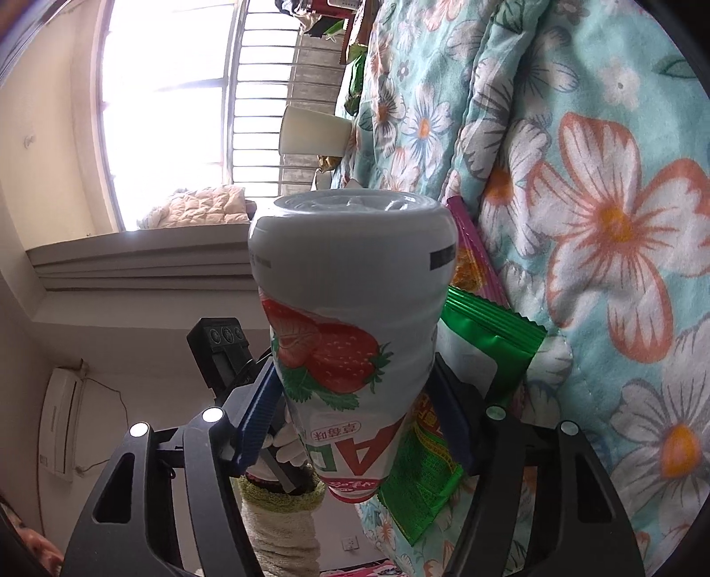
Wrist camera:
Depth of point 121,266 from the viewer?

Point 121,266 sits 1.133 m from the camera.

Guess how far point 168,411 is from the lens.

Point 168,411 has a depth from the camera of 1.330 m.

Please give distance of point 362,504 from point 151,130.

A straight line from point 362,504 to point 151,130 would be 2.849 m long.

From the viewpoint of this shot, is point 477,265 under 0.05 m away? True or false?

false

How far back from the lens is point 488,230?

Relative to the camera, point 488,230 sits at a depth of 0.111 m.

Point 362,504 and point 151,130: which is further from the camera?

Measured from the camera, the farther of point 362,504 and point 151,130 is point 151,130.

